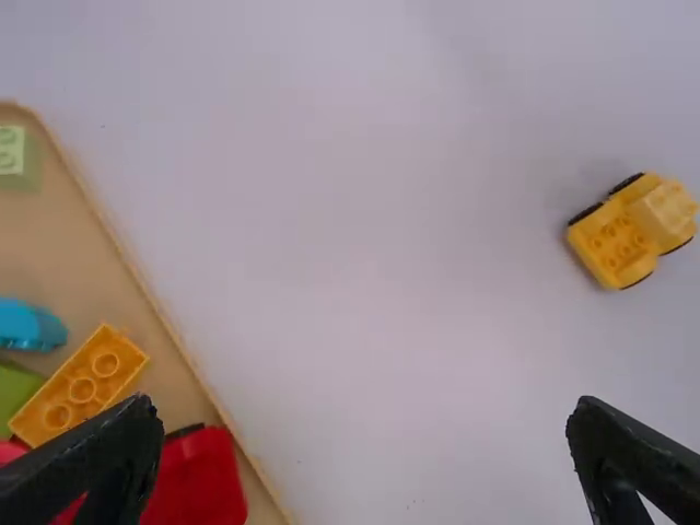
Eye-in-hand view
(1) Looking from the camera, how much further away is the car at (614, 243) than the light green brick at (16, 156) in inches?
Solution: 2.1 in
